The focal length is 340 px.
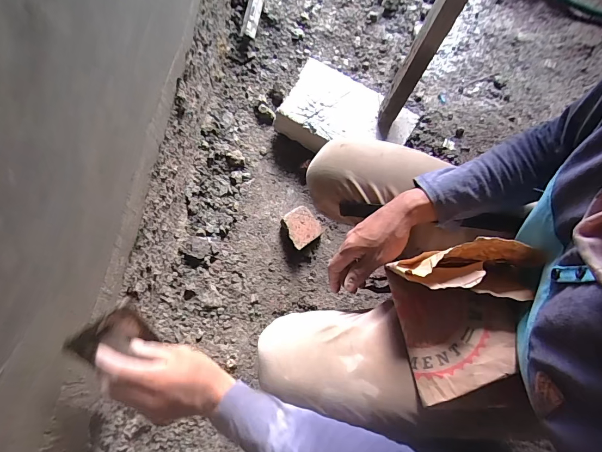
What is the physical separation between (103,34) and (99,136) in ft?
0.41

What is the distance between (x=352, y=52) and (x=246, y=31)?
31.2 cm

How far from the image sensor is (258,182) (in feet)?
2.94

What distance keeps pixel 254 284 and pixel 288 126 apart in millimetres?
416

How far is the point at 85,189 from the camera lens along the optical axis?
41.8cm

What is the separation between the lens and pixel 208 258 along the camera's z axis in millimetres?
800

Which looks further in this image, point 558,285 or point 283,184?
point 283,184

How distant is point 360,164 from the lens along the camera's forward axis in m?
0.52

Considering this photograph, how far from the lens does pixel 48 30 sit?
1.091 ft

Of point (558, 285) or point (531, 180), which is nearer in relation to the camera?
point (558, 285)

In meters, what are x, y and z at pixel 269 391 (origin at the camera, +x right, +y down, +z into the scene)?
(-0.041, 0.217, 0.441)

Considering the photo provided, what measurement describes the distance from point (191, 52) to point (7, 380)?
689 mm

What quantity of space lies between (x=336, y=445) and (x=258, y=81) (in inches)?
36.46

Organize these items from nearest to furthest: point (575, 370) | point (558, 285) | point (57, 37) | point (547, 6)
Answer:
point (575, 370) < point (558, 285) < point (57, 37) < point (547, 6)

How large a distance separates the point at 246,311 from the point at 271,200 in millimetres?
288

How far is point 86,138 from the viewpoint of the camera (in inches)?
15.97

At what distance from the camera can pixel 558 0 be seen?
99.9 centimetres

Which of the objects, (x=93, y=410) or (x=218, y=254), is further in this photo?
(x=218, y=254)

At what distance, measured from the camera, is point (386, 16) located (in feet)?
3.26

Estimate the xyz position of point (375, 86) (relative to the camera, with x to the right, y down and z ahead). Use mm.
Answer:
(216, -406, 977)

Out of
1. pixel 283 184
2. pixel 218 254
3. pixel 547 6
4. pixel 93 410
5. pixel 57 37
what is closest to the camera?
pixel 57 37

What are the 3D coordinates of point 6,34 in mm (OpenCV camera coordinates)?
(-255, -165, 291)

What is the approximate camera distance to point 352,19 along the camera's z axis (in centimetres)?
100.7
